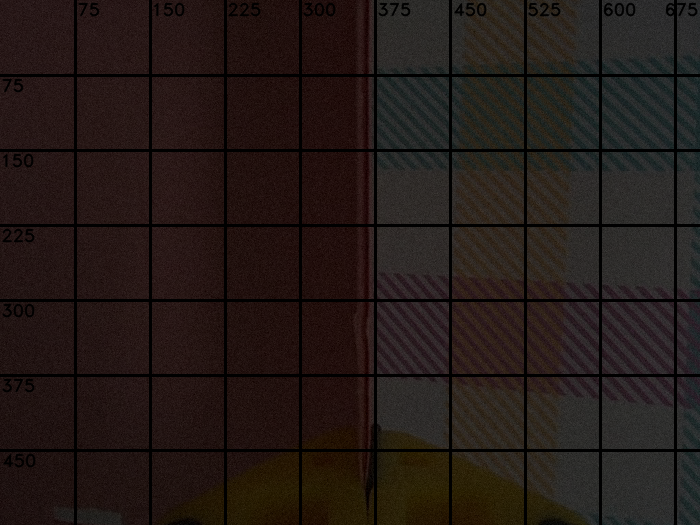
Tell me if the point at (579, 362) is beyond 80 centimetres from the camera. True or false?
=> False.
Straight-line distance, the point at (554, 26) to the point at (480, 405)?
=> Roughly 30.9 centimetres.
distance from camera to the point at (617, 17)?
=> Depth: 40.9 centimetres.
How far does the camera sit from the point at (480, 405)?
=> 43.1 centimetres or so.
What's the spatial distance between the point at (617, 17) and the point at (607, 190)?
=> Approximately 13.6 centimetres.
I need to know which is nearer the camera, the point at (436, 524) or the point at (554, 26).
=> Pretty sure it's the point at (436, 524).
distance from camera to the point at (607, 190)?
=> Depth: 40.8 centimetres.
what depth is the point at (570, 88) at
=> Roughly 41.8 centimetres from the viewpoint.
